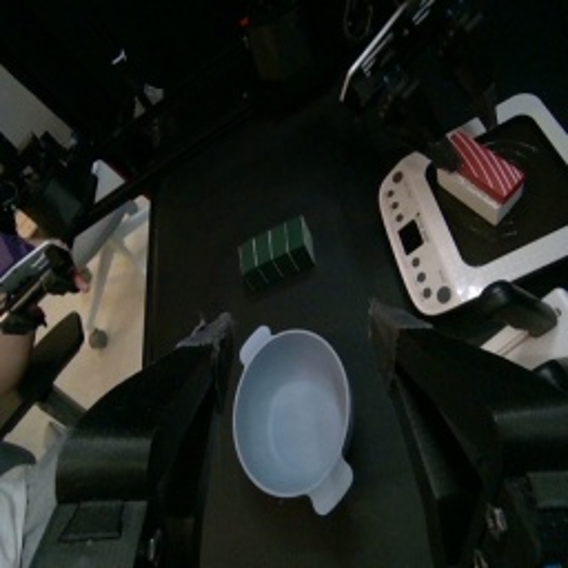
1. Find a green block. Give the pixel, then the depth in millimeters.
[278, 251], 435 millimetres
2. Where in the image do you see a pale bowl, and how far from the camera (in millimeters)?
[296, 422], 372 millimetres
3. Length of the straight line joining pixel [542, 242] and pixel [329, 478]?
258 millimetres
